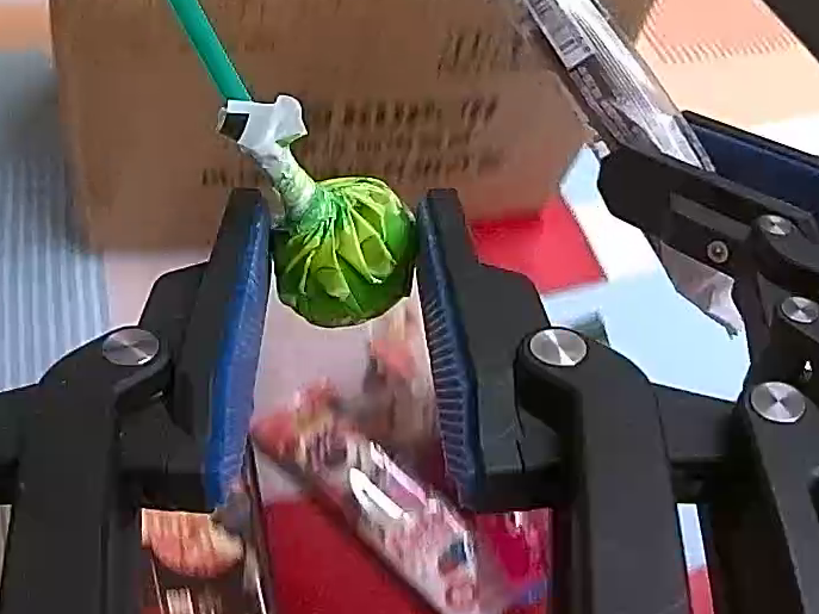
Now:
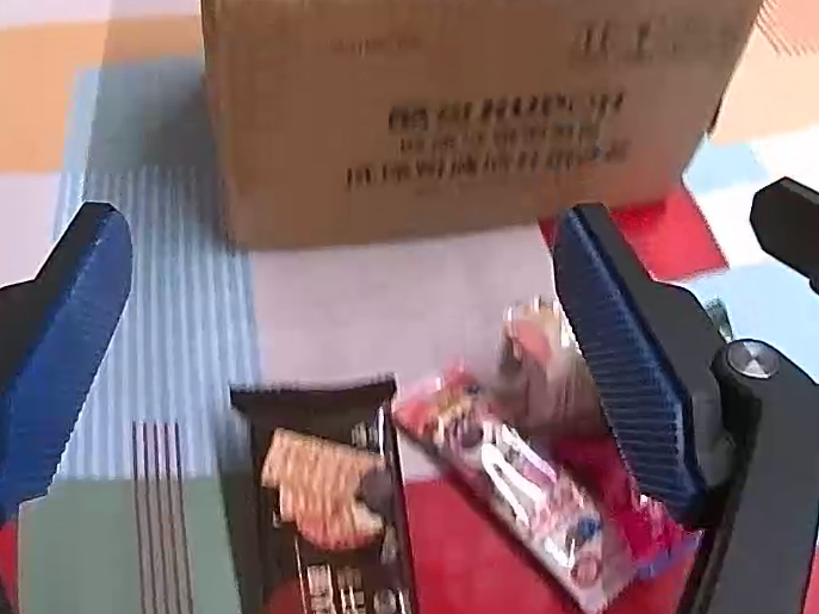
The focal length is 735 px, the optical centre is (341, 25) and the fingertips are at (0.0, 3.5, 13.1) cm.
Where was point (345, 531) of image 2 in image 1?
[203, 556]
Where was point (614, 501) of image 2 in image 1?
[486, 523]
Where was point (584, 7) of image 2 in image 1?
[455, 11]
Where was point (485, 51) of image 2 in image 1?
[346, 54]
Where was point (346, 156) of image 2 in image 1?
[201, 158]
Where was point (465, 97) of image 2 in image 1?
[325, 101]
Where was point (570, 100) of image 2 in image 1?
[439, 107]
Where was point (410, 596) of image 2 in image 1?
out of view
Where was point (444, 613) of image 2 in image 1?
out of view
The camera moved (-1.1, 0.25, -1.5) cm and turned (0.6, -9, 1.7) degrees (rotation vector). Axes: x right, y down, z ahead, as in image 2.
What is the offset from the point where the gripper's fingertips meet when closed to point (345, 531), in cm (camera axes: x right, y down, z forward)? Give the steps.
Same point in image 1: (203, 556)
Lens distortion: too large to triangulate
Depth ≈ 21.0 cm
Right of the camera ≈ 0.1 cm
Down from the camera ≈ 17.4 cm
Offset = (right, down, depth) - fingertips = (0.1, 17.4, 21.0) - (0.0, 3.5, 13.1) = (0.1, 13.9, 7.9) cm
Between the fingers? no
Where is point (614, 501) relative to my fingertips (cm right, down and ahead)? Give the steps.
Same point in image 1: (486, 523)
Lens distortion: too large to triangulate
Depth ≈ 22.5 cm
Right of the camera ≈ 10.5 cm
Down from the camera ≈ 18.3 cm
Offset = (right, down, depth) - fingertips = (10.5, 18.3, 22.5) - (0.0, 3.5, 13.1) = (10.5, 14.8, 9.4) cm
Between the fingers? no
